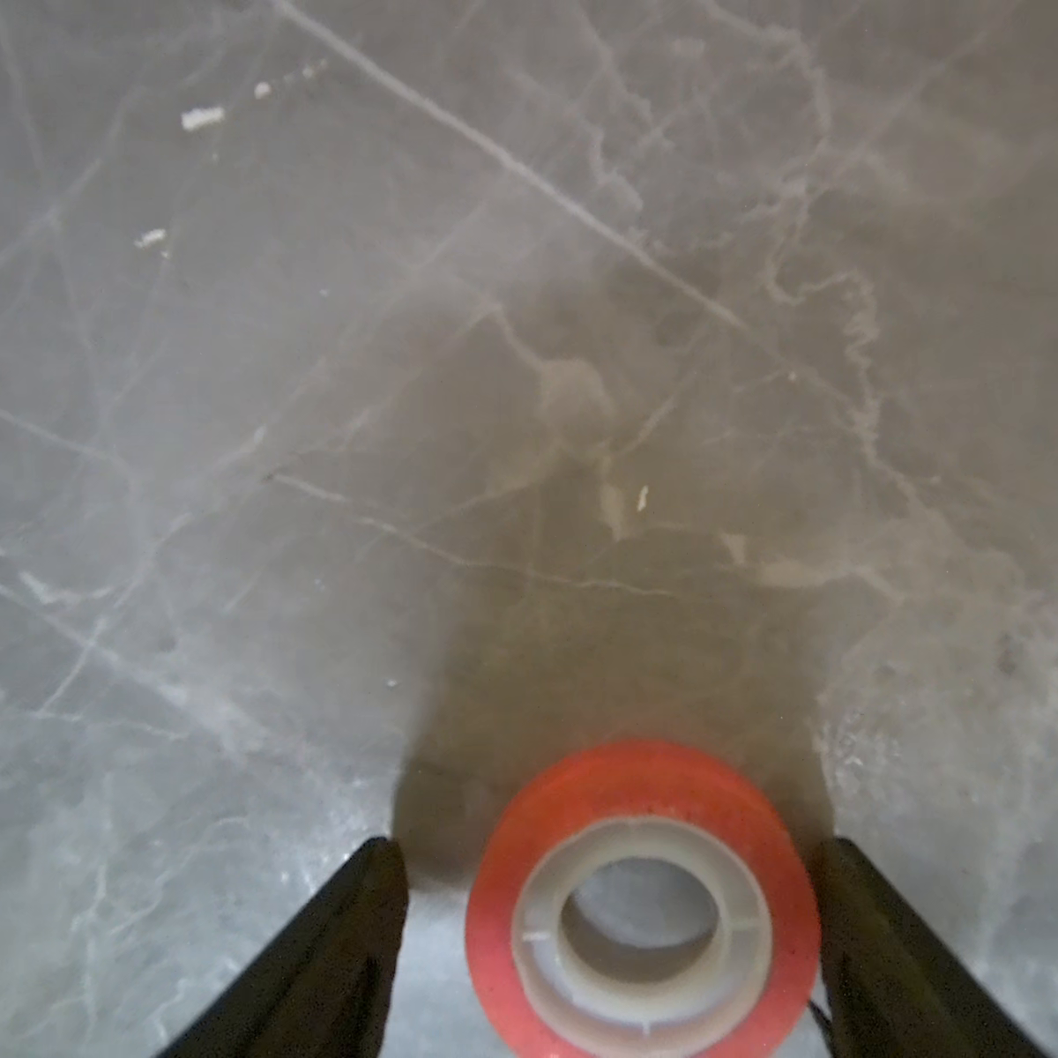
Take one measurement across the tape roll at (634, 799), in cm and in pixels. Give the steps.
Physical span ≈ 4.9 cm
Edges: (469, 899), (814, 899)
Span in pixels = 814 − 469 = 345 px
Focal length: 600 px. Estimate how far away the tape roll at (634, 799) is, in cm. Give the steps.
Depth = focal length × physical span ÷ span in pixels = 600 × 4.9 ÷ 345 = 8.5 cm
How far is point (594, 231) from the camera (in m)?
0.08
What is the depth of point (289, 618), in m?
0.09
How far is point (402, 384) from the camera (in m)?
0.09
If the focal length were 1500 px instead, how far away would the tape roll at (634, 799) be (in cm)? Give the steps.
Depth = focal length × physical span ÷ span in pixels = 1500 × 4.9 ÷ 345 = 21.3 cm
